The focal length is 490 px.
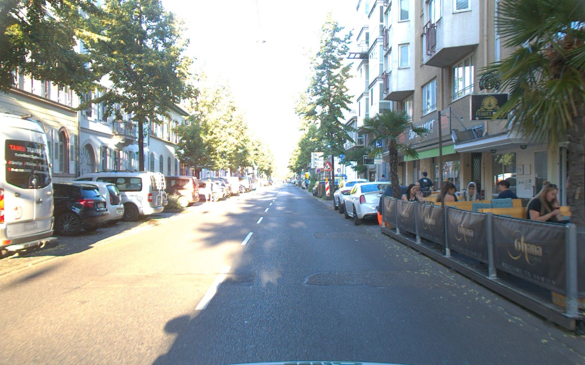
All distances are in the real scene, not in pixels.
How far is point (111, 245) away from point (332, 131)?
2758 cm

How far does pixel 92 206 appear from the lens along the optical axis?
13.8 m

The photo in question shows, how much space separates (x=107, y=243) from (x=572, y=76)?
36.5 feet

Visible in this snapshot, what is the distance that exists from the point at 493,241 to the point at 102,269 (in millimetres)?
6533

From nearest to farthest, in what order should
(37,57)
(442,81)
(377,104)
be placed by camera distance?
(37,57) → (442,81) → (377,104)

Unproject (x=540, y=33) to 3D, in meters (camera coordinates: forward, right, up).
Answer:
(6.04, 2.98, 1.71)

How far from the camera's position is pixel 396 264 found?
9.14 metres

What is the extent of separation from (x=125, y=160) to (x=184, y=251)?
91.2ft

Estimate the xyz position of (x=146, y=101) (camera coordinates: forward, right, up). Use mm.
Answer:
(23788, -7283, 3606)

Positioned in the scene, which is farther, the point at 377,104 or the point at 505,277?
the point at 377,104

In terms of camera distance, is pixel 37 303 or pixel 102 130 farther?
pixel 102 130

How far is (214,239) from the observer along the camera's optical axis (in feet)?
42.0

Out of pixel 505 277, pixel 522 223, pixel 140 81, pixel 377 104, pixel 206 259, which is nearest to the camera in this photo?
pixel 522 223

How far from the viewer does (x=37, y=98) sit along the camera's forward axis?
23605mm

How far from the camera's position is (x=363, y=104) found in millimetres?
42798

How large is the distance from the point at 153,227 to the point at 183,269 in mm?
9338

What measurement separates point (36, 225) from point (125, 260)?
1721 millimetres

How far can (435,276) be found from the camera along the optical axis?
798 centimetres

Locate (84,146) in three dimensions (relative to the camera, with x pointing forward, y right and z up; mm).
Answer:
(29259, -12638, 1856)

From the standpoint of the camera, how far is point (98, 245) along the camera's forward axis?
1231 cm

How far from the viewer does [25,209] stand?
8.62 meters

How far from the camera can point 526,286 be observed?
6.38 m

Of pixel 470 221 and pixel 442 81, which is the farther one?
pixel 442 81
